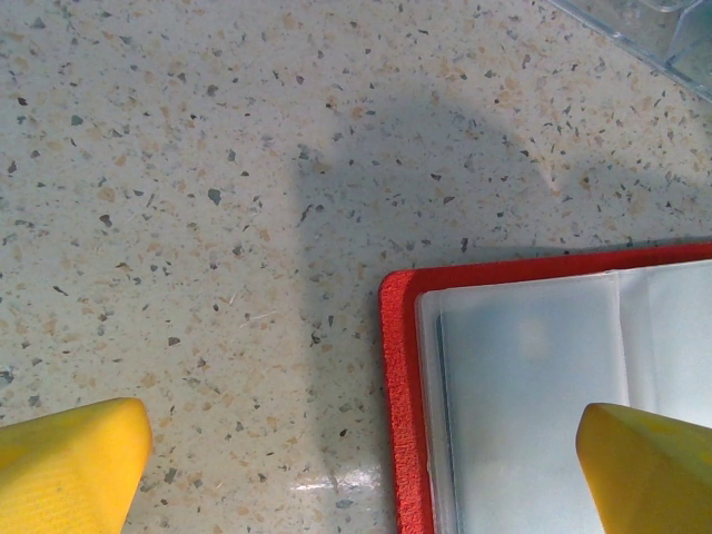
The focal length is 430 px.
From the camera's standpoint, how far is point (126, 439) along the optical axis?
85 millimetres

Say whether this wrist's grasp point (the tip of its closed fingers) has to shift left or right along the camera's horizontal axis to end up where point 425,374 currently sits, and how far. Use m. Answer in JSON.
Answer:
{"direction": "right", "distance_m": 0.018}

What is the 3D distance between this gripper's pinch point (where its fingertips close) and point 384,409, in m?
0.033

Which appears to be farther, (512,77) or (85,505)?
(512,77)

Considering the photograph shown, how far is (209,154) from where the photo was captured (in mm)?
117

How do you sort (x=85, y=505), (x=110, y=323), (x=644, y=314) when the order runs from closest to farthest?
(x=85, y=505) → (x=110, y=323) → (x=644, y=314)

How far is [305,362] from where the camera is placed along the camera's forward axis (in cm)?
12.0

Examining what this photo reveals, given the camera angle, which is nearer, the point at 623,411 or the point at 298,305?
the point at 623,411

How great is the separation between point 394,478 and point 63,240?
10.7cm

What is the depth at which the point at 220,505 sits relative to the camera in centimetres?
11.5

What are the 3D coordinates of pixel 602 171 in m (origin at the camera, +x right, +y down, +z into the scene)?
(0.081, -0.031, 0.141)

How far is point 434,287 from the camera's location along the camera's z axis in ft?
0.396

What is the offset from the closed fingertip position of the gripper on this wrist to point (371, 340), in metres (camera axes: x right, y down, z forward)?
(0.003, -0.013, 0.031)

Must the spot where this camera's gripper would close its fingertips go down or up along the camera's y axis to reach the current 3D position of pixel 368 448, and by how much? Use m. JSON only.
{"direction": "down", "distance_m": 0.018}

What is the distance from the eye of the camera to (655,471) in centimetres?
7.1

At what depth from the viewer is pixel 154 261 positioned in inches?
4.45

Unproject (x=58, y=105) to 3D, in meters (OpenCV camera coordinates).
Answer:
(-0.076, -0.041, 0.109)

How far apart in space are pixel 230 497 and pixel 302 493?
1.9 centimetres

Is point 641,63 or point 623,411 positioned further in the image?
point 641,63

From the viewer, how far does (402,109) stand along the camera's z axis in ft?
0.419

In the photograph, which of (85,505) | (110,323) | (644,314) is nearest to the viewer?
(85,505)

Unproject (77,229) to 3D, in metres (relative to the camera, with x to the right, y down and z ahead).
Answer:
(-0.071, -0.009, 0.110)

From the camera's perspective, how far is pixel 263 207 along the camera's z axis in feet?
0.390

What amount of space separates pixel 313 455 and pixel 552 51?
0.144 m

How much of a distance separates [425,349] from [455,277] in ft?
0.073

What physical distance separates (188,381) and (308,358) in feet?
0.105

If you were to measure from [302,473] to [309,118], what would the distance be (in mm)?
99
